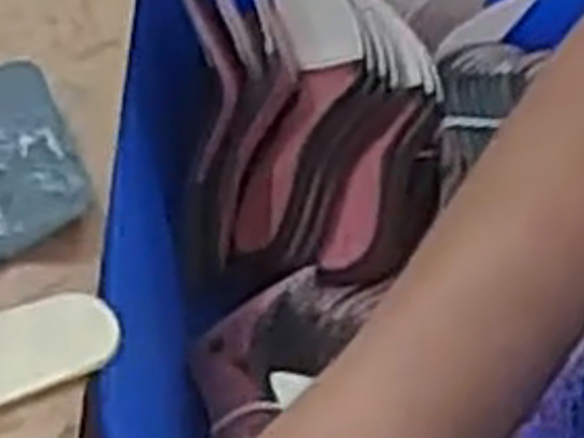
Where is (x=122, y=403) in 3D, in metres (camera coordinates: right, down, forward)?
(-0.109, 0.118, 0.979)

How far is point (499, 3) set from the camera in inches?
46.40

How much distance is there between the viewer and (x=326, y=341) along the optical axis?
1.025m

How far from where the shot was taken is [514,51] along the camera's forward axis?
1.197 meters

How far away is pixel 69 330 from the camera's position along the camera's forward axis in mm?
786

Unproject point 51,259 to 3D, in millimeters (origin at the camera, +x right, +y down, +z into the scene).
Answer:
(-129, 22, 816)

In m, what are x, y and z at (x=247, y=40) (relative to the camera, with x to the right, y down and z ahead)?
(-0.032, -0.127, 1.094)

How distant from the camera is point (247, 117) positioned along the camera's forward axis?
3.546ft

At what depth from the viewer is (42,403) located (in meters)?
0.764

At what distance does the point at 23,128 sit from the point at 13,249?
68 millimetres

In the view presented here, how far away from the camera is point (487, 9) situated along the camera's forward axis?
1179 millimetres

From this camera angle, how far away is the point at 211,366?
101.5 cm

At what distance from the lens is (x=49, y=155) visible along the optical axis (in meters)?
0.828
